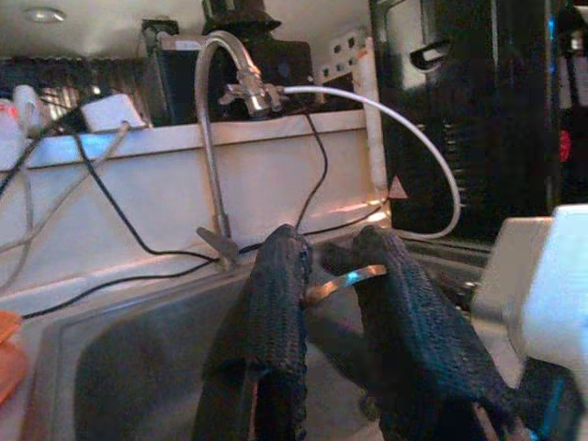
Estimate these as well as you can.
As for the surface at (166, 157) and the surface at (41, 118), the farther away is the surface at (166, 157).
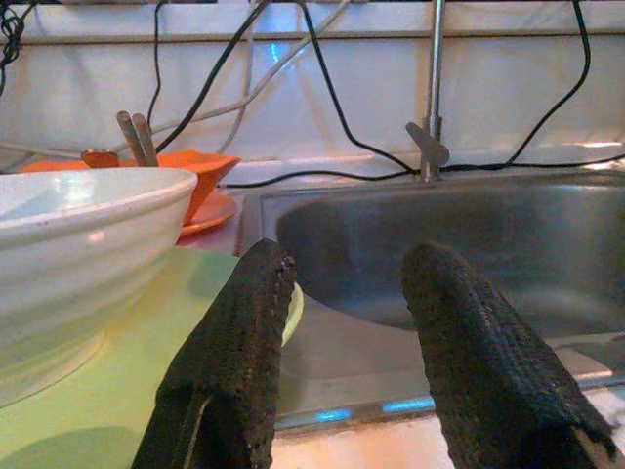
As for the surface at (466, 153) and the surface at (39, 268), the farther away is the surface at (466, 153).
